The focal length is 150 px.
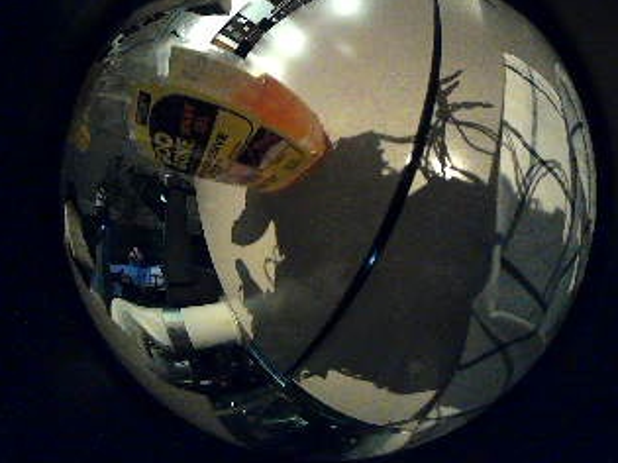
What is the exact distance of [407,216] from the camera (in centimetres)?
5.7

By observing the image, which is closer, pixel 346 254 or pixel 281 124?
pixel 281 124

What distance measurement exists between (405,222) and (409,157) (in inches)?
1.17

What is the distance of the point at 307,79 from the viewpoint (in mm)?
95

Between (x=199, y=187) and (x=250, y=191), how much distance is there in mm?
356

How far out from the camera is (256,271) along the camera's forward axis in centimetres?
13.8

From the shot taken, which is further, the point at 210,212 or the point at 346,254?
the point at 210,212

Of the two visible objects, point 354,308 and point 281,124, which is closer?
point 281,124

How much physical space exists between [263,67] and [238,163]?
309mm

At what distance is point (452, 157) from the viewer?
1.57 inches

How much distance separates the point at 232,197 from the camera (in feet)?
0.592

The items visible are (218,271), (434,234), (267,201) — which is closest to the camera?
(434,234)

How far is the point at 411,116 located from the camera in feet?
0.153

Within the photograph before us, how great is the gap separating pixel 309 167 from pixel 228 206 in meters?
0.147

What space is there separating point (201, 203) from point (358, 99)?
40.1 cm

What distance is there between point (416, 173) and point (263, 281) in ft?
0.443

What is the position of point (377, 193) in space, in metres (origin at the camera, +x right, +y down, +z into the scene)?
(0.032, -0.017, 0.063)

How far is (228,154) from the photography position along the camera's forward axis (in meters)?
0.061

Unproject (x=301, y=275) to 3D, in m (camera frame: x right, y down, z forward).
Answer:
(-0.005, 0.029, 0.099)

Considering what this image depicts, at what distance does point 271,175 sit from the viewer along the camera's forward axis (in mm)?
86

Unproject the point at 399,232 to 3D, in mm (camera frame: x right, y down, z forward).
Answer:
(40, 2, 60)

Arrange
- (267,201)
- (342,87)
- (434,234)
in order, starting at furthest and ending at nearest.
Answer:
(267,201)
(342,87)
(434,234)

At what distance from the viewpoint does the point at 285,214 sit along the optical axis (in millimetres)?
108
